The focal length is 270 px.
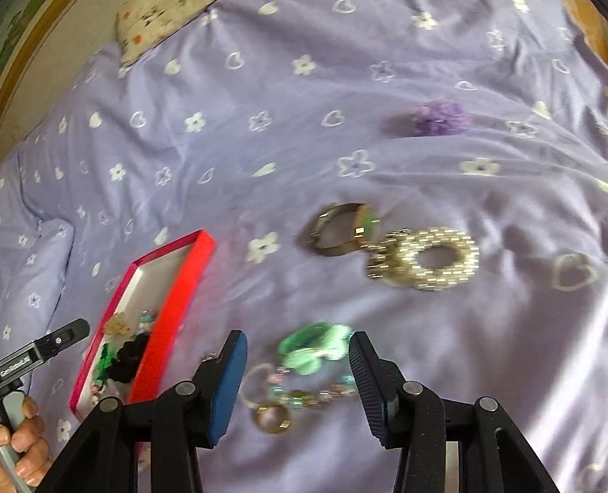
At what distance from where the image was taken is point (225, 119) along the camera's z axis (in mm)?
484

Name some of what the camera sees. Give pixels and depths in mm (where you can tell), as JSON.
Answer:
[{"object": "metal ring", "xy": [340, 229]}, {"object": "green band", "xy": [316, 347]}, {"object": "pearl hoop", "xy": [425, 258]}, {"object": "gold ring", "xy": [274, 417]}, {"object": "purple scrunchie", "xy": [438, 118], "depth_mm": 271}]

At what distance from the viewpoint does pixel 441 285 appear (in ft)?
0.55

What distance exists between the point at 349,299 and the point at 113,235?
0.61 meters

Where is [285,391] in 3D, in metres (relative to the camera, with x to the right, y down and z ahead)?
(-0.012, 0.099, 0.165)

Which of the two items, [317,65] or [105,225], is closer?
[317,65]

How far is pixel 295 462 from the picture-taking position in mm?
120

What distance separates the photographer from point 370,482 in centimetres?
9.6

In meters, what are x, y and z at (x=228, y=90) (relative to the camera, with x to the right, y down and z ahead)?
(-0.147, -0.319, 0.464)

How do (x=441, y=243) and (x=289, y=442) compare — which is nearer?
(x=289, y=442)

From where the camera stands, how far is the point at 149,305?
331 mm

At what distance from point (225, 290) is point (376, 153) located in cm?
23.2

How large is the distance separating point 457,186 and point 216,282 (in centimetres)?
26.6

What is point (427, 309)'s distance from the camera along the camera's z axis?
165 millimetres

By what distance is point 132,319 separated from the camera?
33.5 centimetres

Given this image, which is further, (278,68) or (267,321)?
(278,68)

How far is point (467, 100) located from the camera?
0.32 metres

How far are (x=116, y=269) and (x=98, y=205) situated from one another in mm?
247
